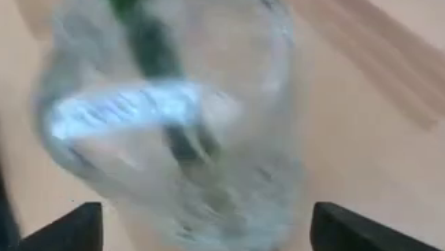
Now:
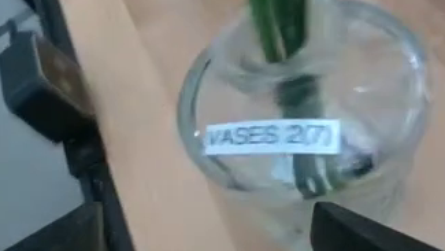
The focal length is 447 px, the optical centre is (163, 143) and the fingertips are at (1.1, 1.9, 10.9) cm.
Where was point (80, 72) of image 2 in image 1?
out of view
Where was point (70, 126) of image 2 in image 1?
out of view
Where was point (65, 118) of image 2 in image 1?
out of view
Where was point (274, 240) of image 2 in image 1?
[177, 250]
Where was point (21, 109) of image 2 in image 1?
out of view
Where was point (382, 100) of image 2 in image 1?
[248, 65]
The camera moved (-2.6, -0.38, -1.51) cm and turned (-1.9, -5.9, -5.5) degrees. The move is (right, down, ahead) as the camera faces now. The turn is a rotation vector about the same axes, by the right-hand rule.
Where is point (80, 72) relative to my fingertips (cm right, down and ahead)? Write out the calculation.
In image 1: out of view, so can't triangulate
Estimated depth: about 27.1 cm
Right of the camera = (x - centre x) * depth / focal length = (80 - 163) * 27.1 / 447 = -5.0 cm
Down from the camera = (y - centre y) * depth / focal length = (72 - 143) * 27.1 / 447 = -4.3 cm
From the fingertips = (right, down, depth) - fingertips = (-5.0, -4.3, 27.1) - (1.1, 1.9, 10.9) = (-6.1, -6.2, 16.2) cm
Would the fingertips close on that exact spot? no
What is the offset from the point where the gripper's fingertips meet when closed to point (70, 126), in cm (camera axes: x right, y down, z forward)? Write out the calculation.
In image 1: out of view, so can't triangulate
Estimated depth: about 24.9 cm
Right of the camera = (x - centre x) * depth / focal length = (70 - 163) * 24.9 / 447 = -5.2 cm
Down from the camera = (y - centre y) * depth / focal length = (126 - 143) * 24.9 / 447 = -0.9 cm
From the fingertips = (right, down, depth) - fingertips = (-5.2, -0.9, 24.9) - (1.1, 1.9, 10.9) = (-6.3, -2.8, 14.0) cm
Would the fingertips close on that exact spot? no
